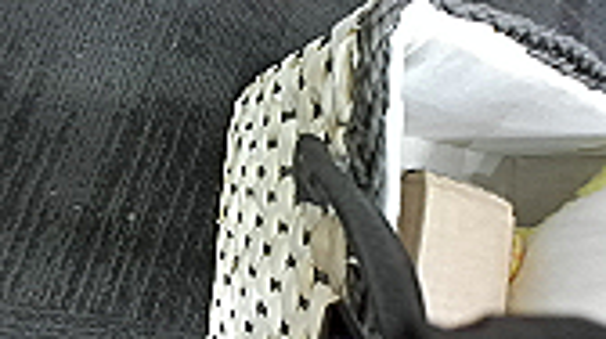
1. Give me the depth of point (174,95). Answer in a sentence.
From the viewpoint of this photo, point (174,95) is 25.3 centimetres away.
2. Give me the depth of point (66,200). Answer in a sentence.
From the viewpoint of this photo, point (66,200) is 21.6 centimetres away.
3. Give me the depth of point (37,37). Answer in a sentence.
From the viewpoint of this photo, point (37,37) is 21.3 centimetres away.
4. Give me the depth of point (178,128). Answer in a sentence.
From the viewpoint of this photo, point (178,128) is 25.3 centimetres away.
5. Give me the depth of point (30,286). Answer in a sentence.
From the viewpoint of this photo, point (30,286) is 20.5 centimetres away.
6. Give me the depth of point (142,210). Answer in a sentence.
From the viewpoint of this photo, point (142,210) is 23.8 centimetres away.
